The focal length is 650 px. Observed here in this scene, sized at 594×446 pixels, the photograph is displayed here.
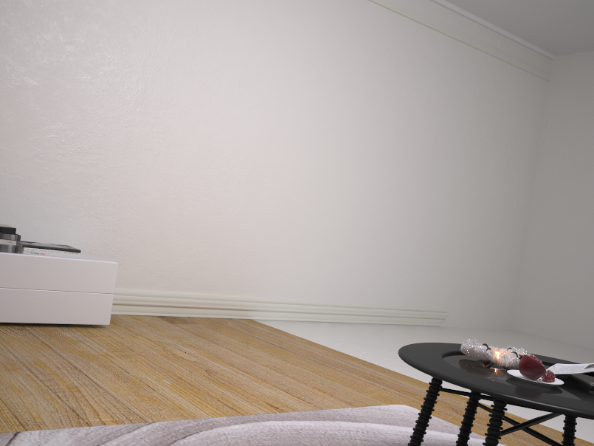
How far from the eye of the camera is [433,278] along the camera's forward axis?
22.0 ft

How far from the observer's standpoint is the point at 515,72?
7.26 metres

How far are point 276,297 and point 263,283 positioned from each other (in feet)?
0.61

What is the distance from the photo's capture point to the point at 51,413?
2.37 m

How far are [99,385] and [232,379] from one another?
2.28ft

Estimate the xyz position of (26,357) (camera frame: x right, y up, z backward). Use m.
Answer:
(-1.29, -0.64, -3.12)

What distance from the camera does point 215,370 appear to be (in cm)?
341

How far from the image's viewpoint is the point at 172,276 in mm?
4926

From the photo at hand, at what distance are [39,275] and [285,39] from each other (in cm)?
277

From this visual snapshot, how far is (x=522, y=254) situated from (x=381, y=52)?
3109mm

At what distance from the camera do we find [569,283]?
7143 millimetres

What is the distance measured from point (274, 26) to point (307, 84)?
1.83ft

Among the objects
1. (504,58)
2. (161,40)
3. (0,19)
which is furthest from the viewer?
(504,58)

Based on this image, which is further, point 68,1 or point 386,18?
point 386,18

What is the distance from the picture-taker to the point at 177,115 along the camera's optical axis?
191 inches

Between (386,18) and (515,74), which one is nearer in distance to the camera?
(386,18)

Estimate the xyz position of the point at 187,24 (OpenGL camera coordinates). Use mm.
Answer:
(-812, 1461, -4836)

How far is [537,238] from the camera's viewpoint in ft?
24.7

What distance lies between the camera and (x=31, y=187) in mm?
4260

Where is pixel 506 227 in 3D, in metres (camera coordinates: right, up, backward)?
(2.37, -0.05, -7.40)

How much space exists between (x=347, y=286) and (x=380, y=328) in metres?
0.51

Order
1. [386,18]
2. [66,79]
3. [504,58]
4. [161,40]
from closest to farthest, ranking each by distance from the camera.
[66,79] → [161,40] → [386,18] → [504,58]

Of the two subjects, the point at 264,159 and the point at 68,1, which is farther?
the point at 264,159
